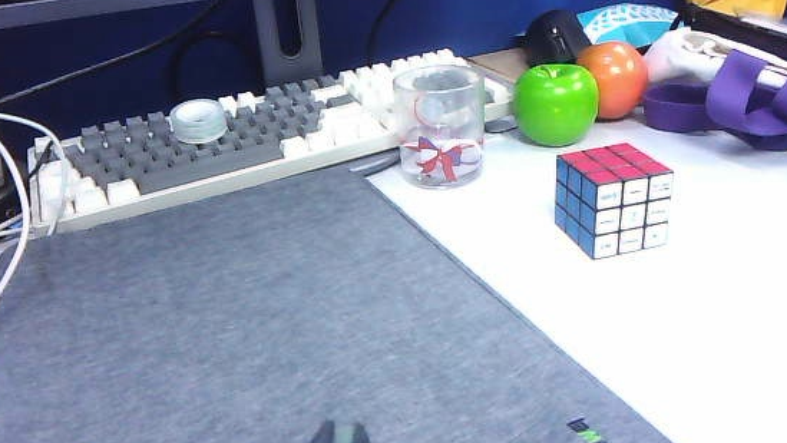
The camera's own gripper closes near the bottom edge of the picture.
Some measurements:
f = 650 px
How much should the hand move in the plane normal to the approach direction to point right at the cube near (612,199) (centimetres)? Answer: Right 14.3 cm, down 14.6 cm.
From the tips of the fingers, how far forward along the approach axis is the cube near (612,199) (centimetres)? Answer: 30.5 cm.
